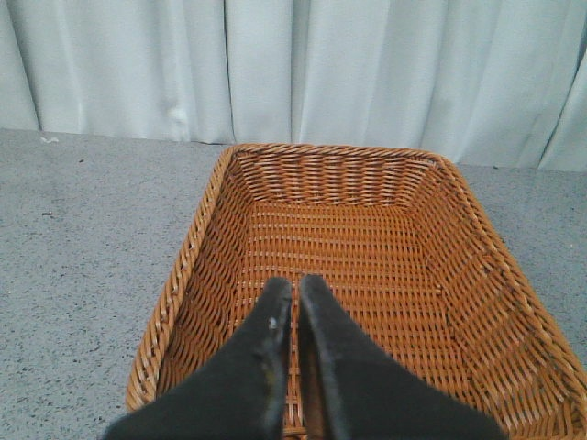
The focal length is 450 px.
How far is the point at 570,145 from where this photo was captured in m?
0.610

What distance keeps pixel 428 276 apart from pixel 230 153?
231 mm

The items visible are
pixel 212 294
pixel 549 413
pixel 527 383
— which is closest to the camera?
pixel 549 413

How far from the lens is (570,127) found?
23.42 inches

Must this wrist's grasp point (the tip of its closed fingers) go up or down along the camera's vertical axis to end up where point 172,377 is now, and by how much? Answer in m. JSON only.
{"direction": "down", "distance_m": 0.064}

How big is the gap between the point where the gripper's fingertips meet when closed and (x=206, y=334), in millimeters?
211

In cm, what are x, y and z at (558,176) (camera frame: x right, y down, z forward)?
(35.8, -3.4, 61.9)

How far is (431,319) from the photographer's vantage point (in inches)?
13.97

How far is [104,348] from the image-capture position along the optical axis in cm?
33.3

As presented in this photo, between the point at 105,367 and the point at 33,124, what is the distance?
479mm

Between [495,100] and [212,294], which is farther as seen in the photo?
[495,100]

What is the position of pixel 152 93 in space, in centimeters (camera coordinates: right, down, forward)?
(-19.3, -14.7, 62.1)

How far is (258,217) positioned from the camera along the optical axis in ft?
1.542

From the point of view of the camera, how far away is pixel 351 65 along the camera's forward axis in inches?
22.65

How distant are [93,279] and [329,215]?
0.764ft

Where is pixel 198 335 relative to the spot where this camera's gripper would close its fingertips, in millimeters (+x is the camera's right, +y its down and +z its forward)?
(-62, 55, 182)

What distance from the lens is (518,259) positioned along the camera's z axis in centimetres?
45.2

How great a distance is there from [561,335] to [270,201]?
304mm

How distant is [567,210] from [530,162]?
10.8 centimetres

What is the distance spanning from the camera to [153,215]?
487 mm

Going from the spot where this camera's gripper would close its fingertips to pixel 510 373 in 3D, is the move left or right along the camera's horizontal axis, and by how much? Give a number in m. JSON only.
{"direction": "right", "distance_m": 0.135}

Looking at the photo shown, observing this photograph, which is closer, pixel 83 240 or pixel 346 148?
pixel 83 240

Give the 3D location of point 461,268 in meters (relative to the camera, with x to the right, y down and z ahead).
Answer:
(0.137, 0.054, 0.370)

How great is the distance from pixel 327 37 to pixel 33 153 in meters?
0.411

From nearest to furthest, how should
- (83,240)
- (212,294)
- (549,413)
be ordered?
(549,413), (212,294), (83,240)

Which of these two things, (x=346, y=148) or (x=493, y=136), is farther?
(x=493, y=136)

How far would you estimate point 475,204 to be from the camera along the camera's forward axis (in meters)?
0.401
